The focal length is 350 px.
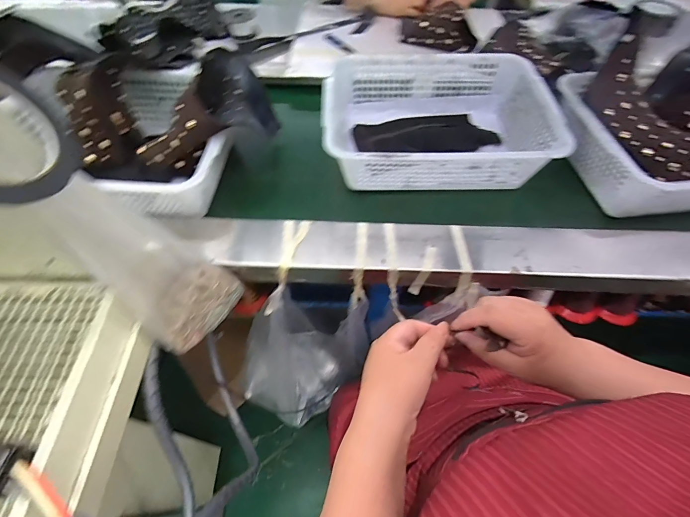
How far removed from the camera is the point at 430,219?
2.153 ft

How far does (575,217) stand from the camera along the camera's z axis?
619 mm

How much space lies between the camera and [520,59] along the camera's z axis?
2.207ft

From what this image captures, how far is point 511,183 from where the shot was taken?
610 millimetres

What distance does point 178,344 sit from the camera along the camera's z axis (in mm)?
449

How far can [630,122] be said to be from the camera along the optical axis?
1.925 ft

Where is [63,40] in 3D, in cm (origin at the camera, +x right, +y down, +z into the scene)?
(-54.9, -42.5, 67.3)

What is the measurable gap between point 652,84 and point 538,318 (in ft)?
2.225

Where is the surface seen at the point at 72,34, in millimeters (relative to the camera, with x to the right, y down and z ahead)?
(-759, -625, 962)

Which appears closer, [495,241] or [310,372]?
[495,241]

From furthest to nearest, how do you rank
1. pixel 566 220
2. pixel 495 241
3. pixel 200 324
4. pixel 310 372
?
pixel 310 372
pixel 566 220
pixel 495 241
pixel 200 324

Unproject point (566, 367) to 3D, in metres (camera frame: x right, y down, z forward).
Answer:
(0.196, 0.096, 0.304)

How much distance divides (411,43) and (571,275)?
67.3 centimetres

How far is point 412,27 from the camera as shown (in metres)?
0.817

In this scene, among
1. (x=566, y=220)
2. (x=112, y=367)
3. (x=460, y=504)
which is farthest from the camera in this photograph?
(x=566, y=220)

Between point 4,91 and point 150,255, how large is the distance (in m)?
0.186

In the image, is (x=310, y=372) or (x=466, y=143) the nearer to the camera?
(x=466, y=143)

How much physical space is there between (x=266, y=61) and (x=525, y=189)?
0.624 metres

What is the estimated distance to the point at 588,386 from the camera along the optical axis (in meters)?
0.305

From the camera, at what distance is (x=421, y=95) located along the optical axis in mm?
719

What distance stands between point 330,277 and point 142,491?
47.8 centimetres

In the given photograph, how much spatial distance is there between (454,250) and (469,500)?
0.363 meters
